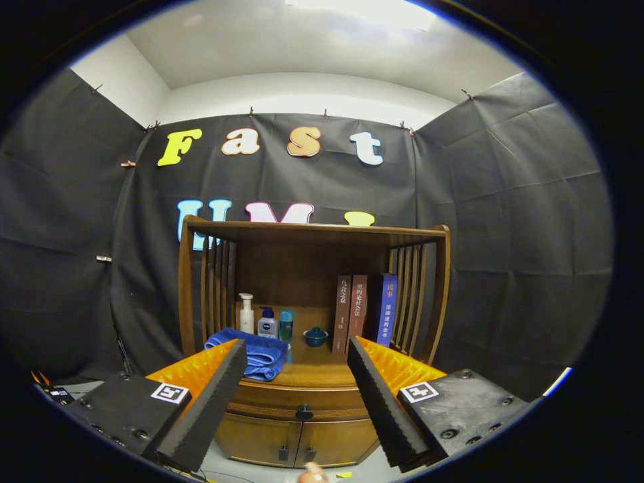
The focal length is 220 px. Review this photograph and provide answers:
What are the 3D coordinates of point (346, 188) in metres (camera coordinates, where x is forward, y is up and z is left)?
(1.137, 0.326, -0.134)

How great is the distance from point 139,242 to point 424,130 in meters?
1.994

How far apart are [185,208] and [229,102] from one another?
1.009 m

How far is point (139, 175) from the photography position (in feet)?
3.109

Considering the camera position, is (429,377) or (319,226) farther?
(319,226)

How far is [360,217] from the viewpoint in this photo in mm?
1114

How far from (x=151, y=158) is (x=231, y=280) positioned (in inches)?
44.72

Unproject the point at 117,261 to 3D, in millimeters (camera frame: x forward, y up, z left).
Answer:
(833, -114, 1147)

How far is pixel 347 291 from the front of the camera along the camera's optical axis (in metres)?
0.570

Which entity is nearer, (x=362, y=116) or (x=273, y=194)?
(x=273, y=194)

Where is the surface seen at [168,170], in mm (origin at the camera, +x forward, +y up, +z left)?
(1005, 506, 890)

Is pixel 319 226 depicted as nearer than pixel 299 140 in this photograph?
Yes

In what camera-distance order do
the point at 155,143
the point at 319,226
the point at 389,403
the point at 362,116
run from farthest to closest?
the point at 362,116, the point at 155,143, the point at 319,226, the point at 389,403

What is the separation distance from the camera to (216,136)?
1.098 m

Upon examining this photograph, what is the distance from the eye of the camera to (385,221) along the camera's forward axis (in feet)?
3.700

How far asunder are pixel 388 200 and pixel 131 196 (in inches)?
59.60

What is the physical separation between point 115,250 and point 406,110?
91.40 inches

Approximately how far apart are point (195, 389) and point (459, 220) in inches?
47.95

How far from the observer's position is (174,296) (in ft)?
2.993

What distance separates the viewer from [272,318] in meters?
0.594

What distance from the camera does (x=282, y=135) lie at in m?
1.159

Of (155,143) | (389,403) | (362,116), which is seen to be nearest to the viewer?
(389,403)

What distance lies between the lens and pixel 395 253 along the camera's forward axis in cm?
73.6
